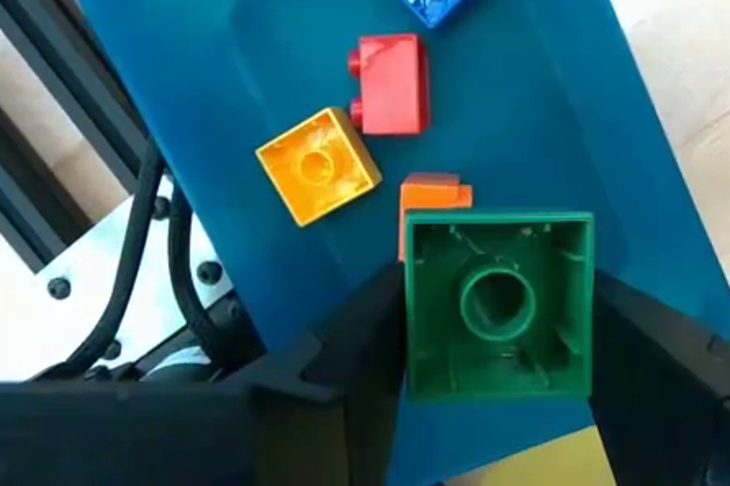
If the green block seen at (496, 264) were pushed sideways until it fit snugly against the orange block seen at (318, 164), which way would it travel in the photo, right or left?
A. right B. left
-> B. left
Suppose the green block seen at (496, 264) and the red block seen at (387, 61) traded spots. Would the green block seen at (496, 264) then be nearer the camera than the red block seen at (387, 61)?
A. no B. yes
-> A. no
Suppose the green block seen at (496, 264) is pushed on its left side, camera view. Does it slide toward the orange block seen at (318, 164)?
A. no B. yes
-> A. no
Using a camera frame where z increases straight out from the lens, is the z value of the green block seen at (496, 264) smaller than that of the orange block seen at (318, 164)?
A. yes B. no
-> A. yes
